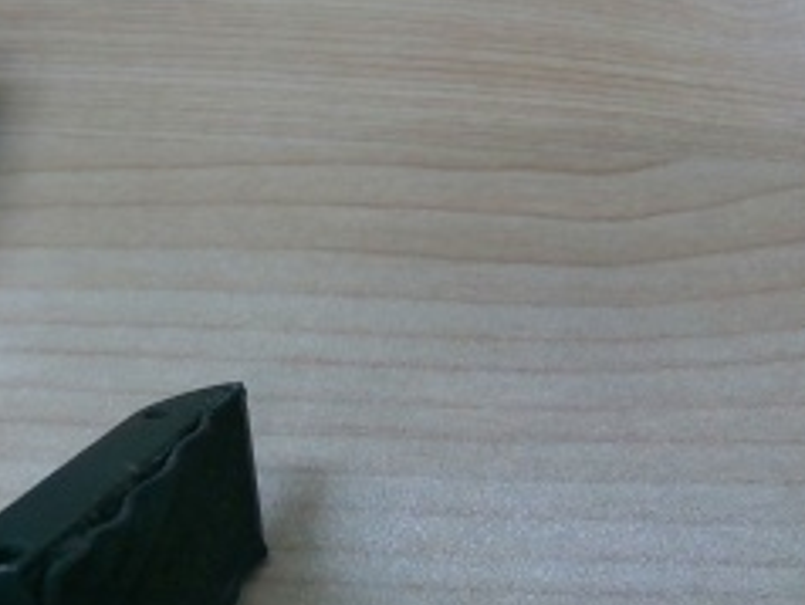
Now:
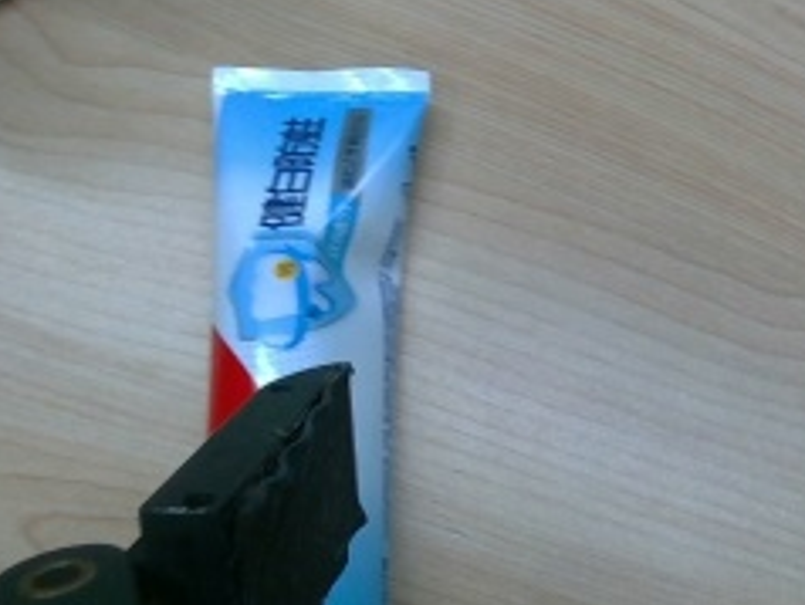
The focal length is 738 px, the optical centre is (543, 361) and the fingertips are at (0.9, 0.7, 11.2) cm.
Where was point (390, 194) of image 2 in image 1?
out of view
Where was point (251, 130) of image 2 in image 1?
out of view
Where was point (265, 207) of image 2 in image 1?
out of view
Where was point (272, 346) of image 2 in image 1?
out of view
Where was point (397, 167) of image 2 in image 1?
out of view
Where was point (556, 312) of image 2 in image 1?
[238, 308]
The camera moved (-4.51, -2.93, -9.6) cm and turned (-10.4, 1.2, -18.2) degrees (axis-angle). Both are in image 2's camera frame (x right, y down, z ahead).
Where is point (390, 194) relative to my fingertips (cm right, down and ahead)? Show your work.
Match in image 1: out of view, so can't triangulate
Depth ~ 18.9 cm
Right of the camera = (x - centre x) * depth / focal length = (390 - 543) * 18.9 / 738 = -3.9 cm
Down from the camera = (y - centre y) * depth / focal length = (194 - 361) * 18.9 / 738 = -4.3 cm
Offset = (right, down, depth) - fingertips = (-3.9, -4.3, 18.9) - (0.9, 0.7, 11.2) = (-4.8, -5.0, 7.7) cm
Between the fingers? no
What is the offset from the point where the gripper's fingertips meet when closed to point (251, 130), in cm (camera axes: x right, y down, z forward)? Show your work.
Match in image 1: out of view, so can't triangulate
Depth ~ 19.0 cm
Right of the camera = (x - centre x) * depth / focal length = (251 - 543) * 19.0 / 738 = -7.5 cm
Down from the camera = (y - centre y) * depth / focal length = (130 - 361) * 19.0 / 738 = -5.9 cm
Offset = (right, down, depth) - fingertips = (-7.5, -5.9, 19.0) - (0.9, 0.7, 11.2) = (-8.4, -6.6, 7.8) cm
Between the fingers? no
